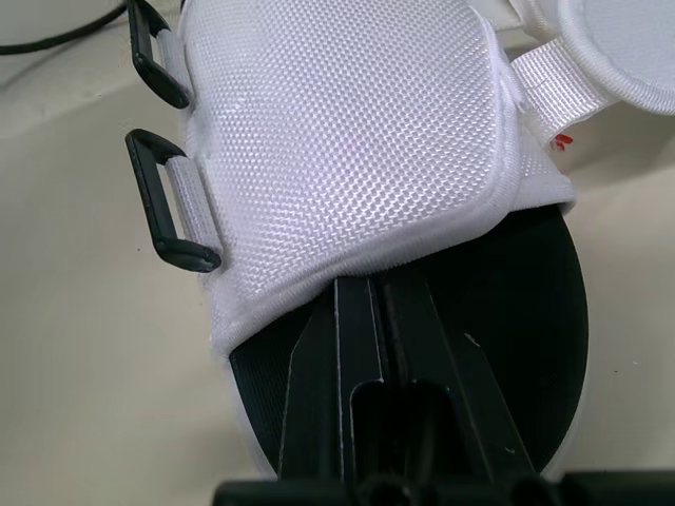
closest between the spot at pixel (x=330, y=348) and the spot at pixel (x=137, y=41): the spot at pixel (x=330, y=348)
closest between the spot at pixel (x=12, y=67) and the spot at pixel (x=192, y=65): the spot at pixel (x=192, y=65)
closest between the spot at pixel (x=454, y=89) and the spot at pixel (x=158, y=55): the spot at pixel (x=454, y=89)
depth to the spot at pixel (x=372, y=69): 8.9 cm
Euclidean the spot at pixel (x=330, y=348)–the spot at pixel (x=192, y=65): 8.7 cm
